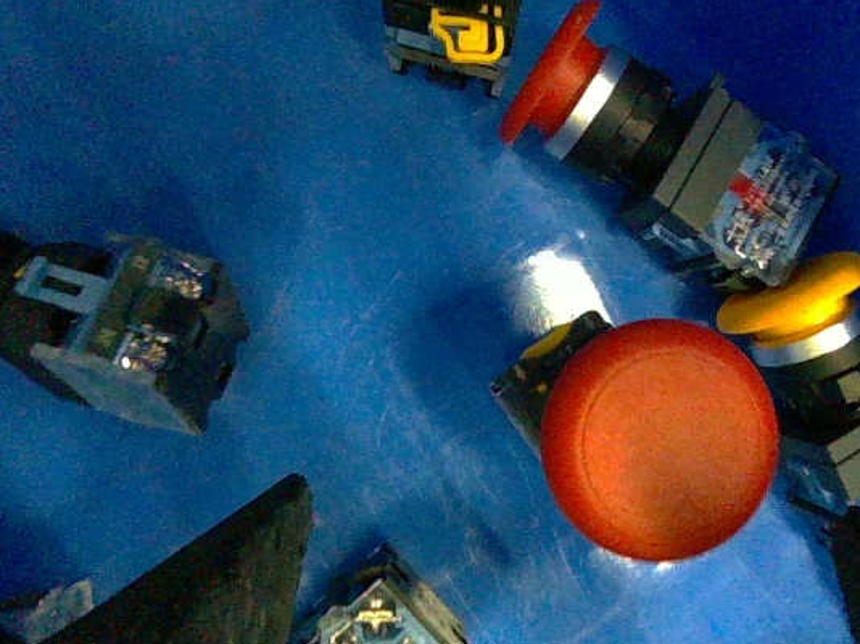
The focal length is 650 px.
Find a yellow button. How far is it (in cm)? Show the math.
Location: (797, 295)
Edge pixels: (789, 280), (810, 327)
Span in pixels = sqrt((810 - 789)^2 + (327 - 280)^2) = 51 px
True span: about 1.2 cm
Distance = focal length * true span / span in pixels = 650 * 1.2 / 51 = 15.3 cm
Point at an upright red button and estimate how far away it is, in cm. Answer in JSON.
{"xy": [661, 437], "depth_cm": 9.1}
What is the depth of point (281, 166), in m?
0.156
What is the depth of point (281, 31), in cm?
15.6
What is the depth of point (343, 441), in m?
0.157
